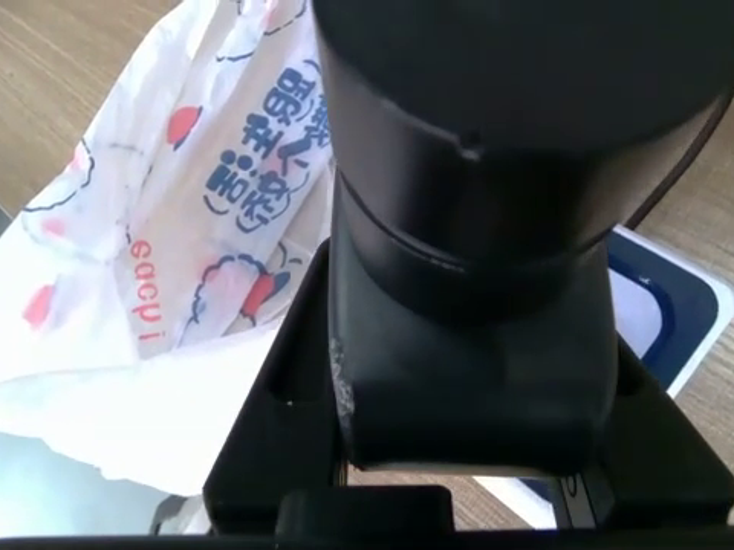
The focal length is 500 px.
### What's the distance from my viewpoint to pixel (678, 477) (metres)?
0.069 m

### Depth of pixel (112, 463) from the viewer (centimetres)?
23.9 cm

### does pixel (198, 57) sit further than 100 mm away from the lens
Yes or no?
yes

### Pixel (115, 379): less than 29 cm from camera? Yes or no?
yes

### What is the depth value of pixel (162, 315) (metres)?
0.304 m

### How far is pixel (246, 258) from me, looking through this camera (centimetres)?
30.8 cm

